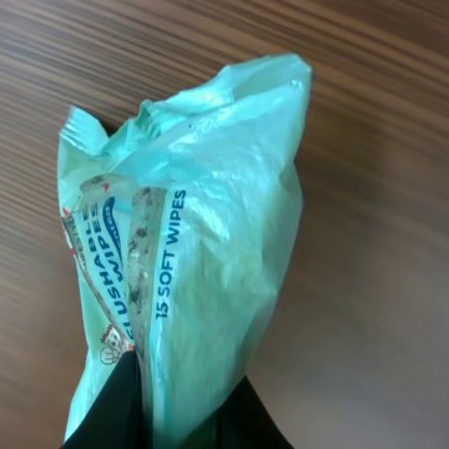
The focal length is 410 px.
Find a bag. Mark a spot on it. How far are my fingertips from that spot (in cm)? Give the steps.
Where the fingertips would meet: pixel (182, 371), depth: about 9.5 cm
Bag: pixel (180, 188), depth: about 7.7 cm
Forward = object depth - fingertip depth = 7.7 - 9.5 = -1.8 cm
Right of the fingertips: about 0.0 cm
Down from the fingertips: about -4.1 cm
Distance = sqrt(forward^2 + right^2 + down^2) = sqrt((-1.8)^2 + 0.0^2 + (-4.1)^2) = 4.5 cm
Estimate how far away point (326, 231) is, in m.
0.12
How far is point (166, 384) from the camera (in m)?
0.07
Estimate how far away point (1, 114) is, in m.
0.12
